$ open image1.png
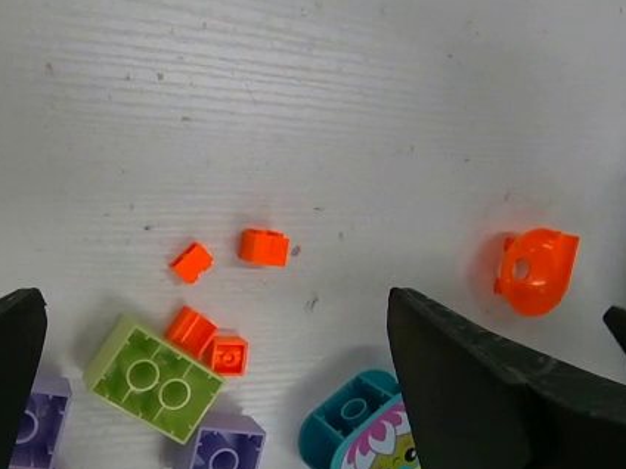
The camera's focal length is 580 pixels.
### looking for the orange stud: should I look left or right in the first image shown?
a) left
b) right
b)

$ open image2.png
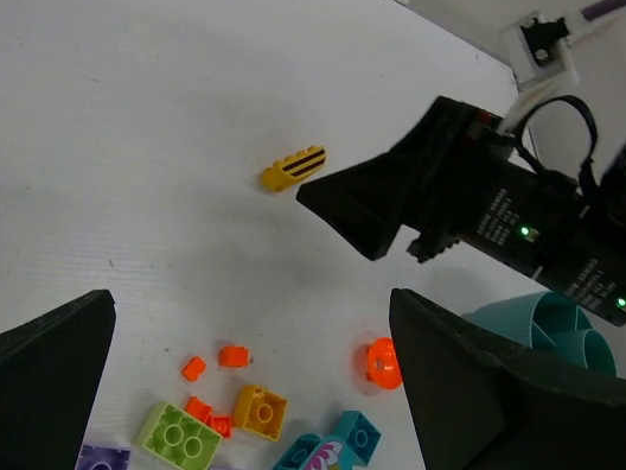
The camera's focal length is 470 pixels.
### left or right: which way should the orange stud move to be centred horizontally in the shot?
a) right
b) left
a)

